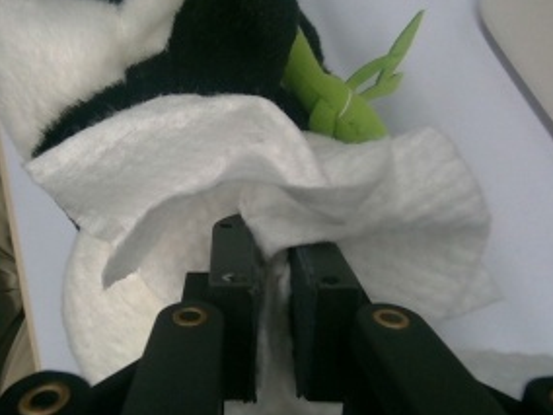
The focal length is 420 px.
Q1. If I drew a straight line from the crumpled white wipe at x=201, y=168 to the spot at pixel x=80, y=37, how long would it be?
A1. 6.3 cm

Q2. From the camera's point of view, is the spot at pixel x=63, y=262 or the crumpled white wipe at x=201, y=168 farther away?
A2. The spot at pixel x=63, y=262

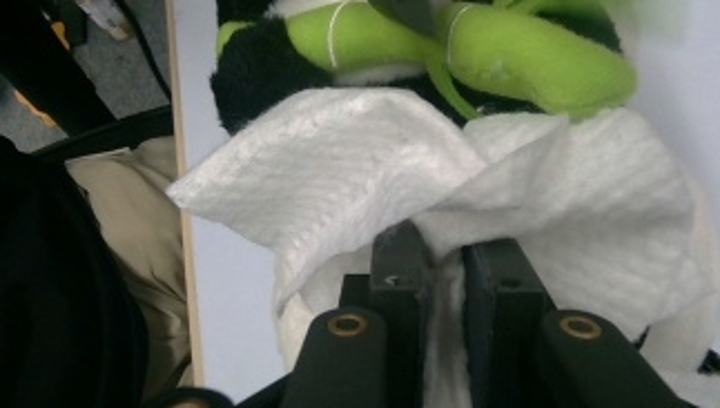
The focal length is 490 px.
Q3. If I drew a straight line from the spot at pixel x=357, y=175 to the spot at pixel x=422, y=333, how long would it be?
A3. 2.7 cm

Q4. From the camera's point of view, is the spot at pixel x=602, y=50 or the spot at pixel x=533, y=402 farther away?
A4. The spot at pixel x=602, y=50

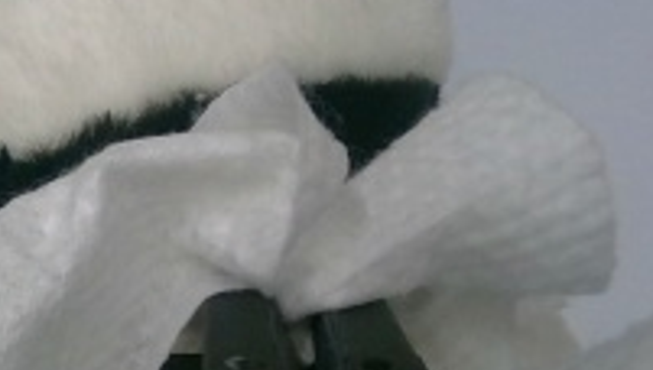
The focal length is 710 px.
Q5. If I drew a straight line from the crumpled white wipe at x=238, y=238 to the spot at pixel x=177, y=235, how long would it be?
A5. 0.8 cm

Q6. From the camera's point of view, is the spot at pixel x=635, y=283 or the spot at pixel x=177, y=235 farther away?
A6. The spot at pixel x=635, y=283

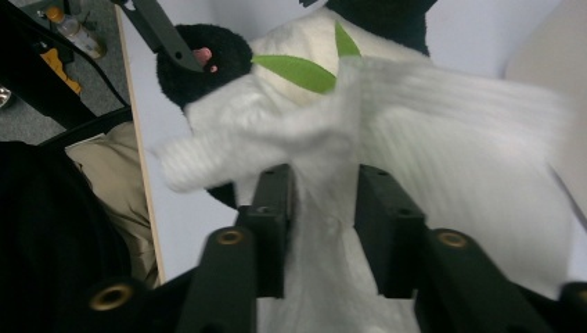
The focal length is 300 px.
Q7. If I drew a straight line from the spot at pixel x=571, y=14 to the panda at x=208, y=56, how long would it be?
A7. 20.4 cm

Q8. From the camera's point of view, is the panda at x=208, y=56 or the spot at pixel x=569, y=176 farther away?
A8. The spot at pixel x=569, y=176

